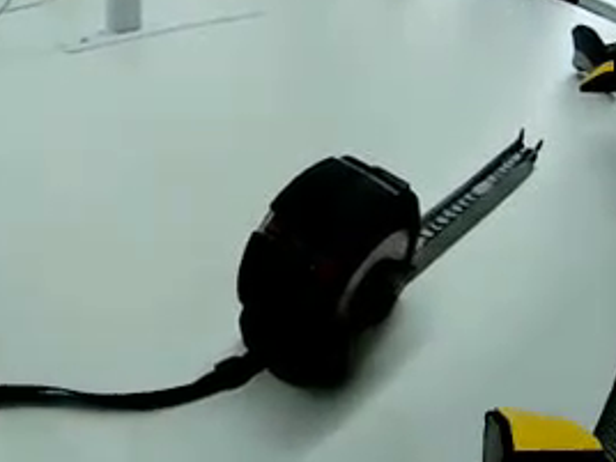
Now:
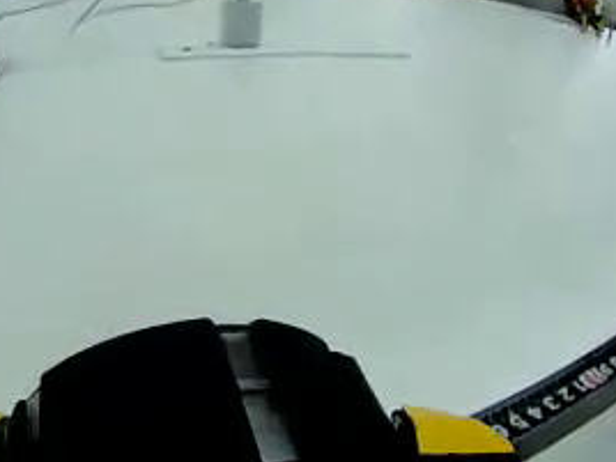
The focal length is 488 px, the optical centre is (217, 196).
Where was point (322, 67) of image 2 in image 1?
[201, 35]
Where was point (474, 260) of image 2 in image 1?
[378, 146]
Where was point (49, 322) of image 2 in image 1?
[140, 249]
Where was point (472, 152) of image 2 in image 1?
[343, 78]
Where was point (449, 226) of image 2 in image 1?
[352, 129]
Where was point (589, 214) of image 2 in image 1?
[441, 105]
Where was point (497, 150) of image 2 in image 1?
[360, 73]
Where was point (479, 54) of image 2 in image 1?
[313, 0]
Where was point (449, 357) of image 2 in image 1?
hidden
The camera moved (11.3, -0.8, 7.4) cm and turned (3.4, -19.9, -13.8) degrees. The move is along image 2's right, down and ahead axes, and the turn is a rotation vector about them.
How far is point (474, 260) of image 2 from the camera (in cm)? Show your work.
In image 1: (378, 146)
Lens distortion: too large to triangulate
Estimated depth ≈ 23.5 cm
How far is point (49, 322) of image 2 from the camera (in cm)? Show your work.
In image 1: (140, 249)
Lens distortion: too large to triangulate
Estimated depth ≈ 19.2 cm
